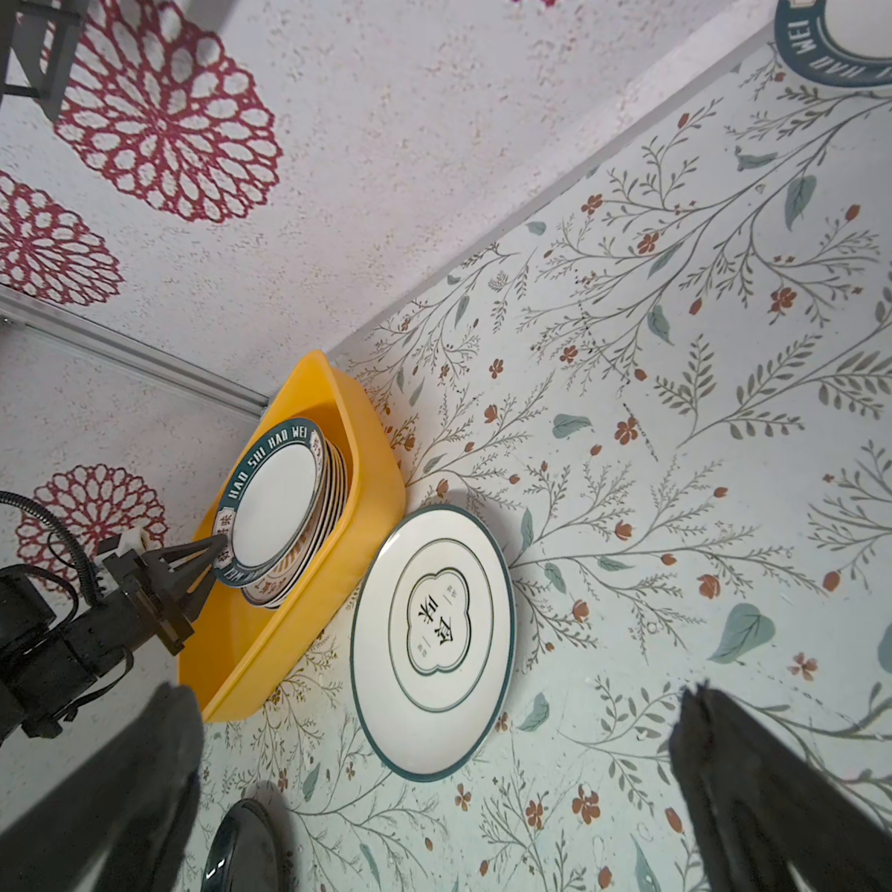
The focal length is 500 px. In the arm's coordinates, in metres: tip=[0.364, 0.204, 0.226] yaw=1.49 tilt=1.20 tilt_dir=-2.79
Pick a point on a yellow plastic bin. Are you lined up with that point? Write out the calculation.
Yellow plastic bin: at (247, 661)
Going straight down, the gripper lands at: (796, 734)
Error right in the image ≈ -0.392 m
Error up in the image ≈ 0.063 m
Image right, in the arm's axes = (cos(yaw), sin(yaw)) = (cos(1.49), sin(1.49)) = (0.081, 0.997)
Image up, in the arm's axes = (-sin(yaw), cos(yaw)) = (-0.997, 0.081)
Move = error right × image right + error up × image up = -0.392 × (0.081, 0.997) + 0.063 × (-0.997, 0.081) = (-0.095, -0.386) m
Target = tip + move = (0.364, 0.204) + (-0.095, -0.386) = (0.269, -0.182) m
Length of the move = √((-0.095)² + (-0.386)²) = 0.398 m
Lined up (within 0.02 m)? 0.398 ≥ 0.02, so no
